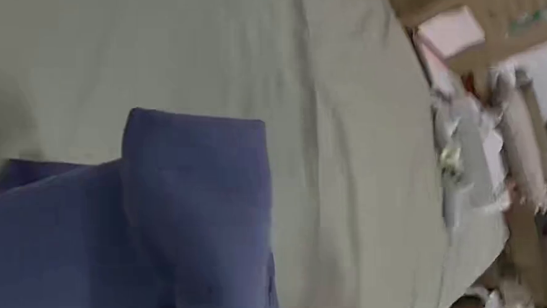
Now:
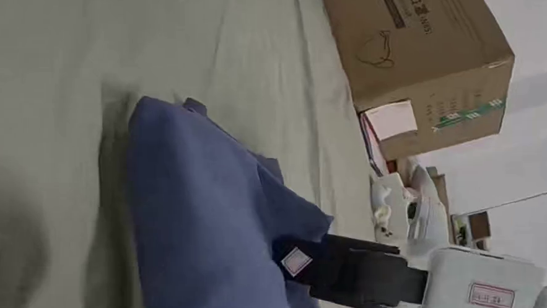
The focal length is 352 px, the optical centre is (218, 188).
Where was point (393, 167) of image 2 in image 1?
[469, 83]
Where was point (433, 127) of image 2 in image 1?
[503, 33]
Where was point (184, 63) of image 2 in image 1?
[41, 104]
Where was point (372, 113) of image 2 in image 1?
[427, 27]
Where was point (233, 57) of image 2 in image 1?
[141, 49]
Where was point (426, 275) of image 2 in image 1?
moved
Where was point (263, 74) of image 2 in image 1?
[208, 47]
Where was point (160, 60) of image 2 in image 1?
out of view
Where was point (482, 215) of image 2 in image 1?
out of view
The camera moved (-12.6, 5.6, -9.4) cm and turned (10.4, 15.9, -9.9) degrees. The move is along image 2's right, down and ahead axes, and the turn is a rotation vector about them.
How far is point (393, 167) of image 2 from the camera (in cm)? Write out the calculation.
Same point in image 1: (469, 83)
Lens distortion: too large to triangulate
Estimated depth ≈ 132.1 cm
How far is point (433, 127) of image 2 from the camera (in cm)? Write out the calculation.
Same point in image 1: (503, 33)
Lens distortion: too large to triangulate
Estimated depth ≈ 103.3 cm
